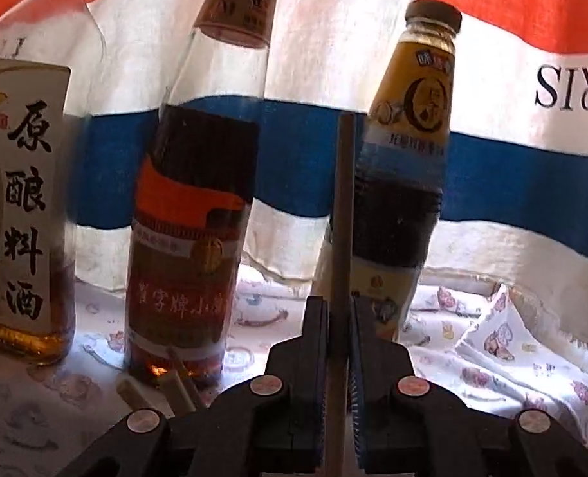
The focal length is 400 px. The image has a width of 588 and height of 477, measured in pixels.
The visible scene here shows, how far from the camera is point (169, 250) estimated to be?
0.183 metres

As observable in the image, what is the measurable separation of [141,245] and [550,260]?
26.0cm

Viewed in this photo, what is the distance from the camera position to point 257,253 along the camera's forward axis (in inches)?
9.69

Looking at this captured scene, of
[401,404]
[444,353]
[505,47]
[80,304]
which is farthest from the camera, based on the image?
[444,353]

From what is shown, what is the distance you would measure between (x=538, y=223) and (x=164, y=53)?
273 mm

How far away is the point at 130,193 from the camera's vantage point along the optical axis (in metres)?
0.202

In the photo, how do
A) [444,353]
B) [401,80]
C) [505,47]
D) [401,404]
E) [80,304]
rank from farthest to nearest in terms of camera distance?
1. [444,353]
2. [80,304]
3. [505,47]
4. [401,80]
5. [401,404]

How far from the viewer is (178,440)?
0.068 m

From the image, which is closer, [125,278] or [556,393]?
[125,278]

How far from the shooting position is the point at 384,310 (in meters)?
0.203

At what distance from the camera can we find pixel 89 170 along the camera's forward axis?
0.643ft

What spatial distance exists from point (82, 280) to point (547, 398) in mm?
359

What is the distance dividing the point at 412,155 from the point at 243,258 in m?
0.124

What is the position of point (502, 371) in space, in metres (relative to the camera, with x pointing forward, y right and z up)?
(0.289, 0.174, -0.117)

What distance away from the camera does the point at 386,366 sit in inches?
3.51

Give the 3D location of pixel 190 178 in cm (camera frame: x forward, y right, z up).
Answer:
(18.0, -4.9, 2.8)

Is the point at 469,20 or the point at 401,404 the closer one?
the point at 401,404

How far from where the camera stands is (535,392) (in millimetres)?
266

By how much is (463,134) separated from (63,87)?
0.237 meters

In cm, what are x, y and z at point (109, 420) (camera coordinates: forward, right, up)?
(17.4, -9.7, -9.5)

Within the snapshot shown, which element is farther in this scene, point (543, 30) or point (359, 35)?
point (543, 30)

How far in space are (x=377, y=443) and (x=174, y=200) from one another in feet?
0.476

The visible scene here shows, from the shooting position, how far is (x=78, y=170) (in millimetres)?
188
